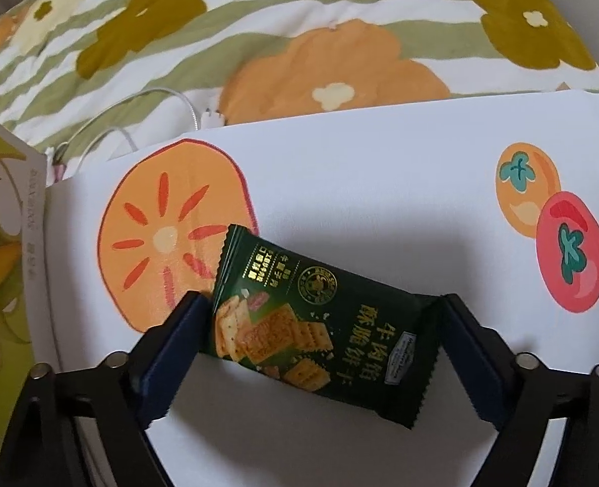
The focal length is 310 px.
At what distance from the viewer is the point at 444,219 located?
0.420 ft

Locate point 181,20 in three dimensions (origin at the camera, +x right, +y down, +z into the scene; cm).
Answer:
(-20.0, -34.9, 37.9)

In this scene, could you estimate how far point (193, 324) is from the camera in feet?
0.337

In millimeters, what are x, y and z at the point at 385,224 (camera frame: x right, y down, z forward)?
(37, -8, 130)

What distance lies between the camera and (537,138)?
12.7cm

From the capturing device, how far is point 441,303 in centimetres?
10.1

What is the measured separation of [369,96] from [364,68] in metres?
0.046

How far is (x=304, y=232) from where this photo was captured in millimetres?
131

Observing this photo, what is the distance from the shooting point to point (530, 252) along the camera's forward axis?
0.396 ft

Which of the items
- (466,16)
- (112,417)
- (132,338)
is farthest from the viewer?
(466,16)

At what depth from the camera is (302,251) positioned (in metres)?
0.129

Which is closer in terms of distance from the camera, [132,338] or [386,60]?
[132,338]

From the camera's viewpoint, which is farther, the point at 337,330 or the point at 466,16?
the point at 466,16

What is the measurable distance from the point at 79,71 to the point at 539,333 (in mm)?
667

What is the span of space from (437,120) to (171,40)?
1.423 feet

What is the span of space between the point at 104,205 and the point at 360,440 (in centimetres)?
16.1

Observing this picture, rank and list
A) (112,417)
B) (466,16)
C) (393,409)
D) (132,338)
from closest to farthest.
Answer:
(112,417) < (393,409) < (132,338) < (466,16)

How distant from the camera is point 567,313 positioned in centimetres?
11.3

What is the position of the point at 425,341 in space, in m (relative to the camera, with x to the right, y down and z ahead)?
(0.044, 0.036, 0.101)

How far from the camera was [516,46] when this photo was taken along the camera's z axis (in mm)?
323

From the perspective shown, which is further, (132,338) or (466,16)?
(466,16)

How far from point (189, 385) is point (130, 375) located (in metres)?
0.057

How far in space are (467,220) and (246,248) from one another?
0.097 m
